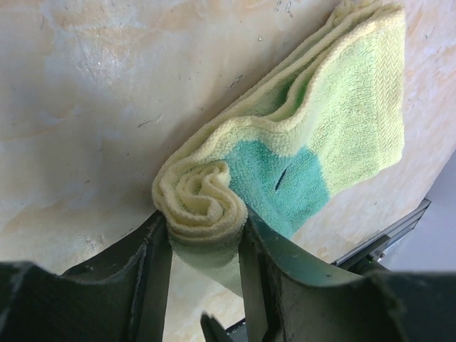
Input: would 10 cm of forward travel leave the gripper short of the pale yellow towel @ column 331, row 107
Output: No
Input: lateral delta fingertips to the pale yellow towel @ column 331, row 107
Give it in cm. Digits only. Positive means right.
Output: +6.9
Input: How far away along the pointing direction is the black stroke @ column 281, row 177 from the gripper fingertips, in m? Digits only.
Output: 0.028
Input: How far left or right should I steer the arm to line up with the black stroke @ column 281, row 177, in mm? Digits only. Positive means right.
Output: +44
